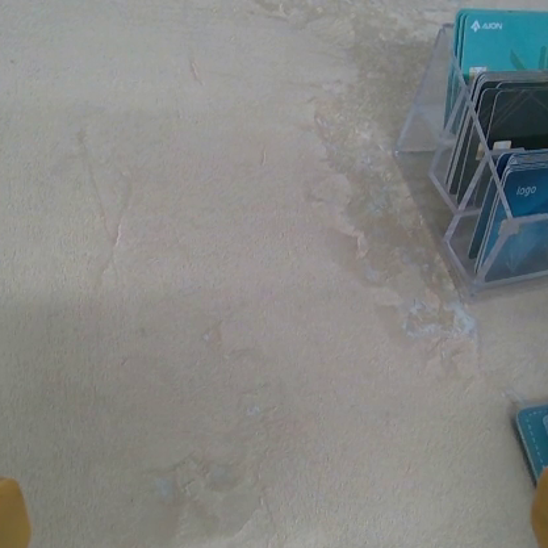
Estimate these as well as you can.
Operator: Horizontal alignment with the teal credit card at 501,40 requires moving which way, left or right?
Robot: Right, judging by the image.
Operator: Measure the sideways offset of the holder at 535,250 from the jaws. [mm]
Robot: 128 millimeters right, roughly.
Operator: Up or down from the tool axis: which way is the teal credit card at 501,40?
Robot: Move up.
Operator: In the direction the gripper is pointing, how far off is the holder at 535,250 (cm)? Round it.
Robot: Approximately 17 centimeters.
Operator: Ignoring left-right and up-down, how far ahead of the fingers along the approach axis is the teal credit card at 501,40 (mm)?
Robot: The teal credit card at 501,40 is 210 millimeters ahead.
